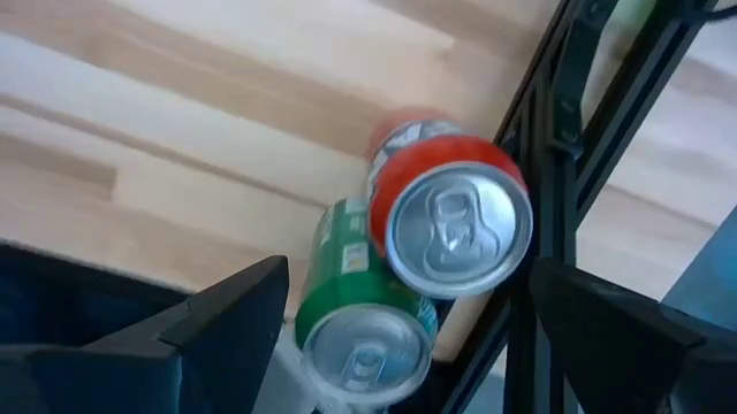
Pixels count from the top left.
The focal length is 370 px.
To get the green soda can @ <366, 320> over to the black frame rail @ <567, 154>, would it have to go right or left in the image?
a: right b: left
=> a
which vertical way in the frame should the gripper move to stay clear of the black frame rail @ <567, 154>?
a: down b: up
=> a
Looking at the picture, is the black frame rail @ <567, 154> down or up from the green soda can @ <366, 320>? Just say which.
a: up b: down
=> a
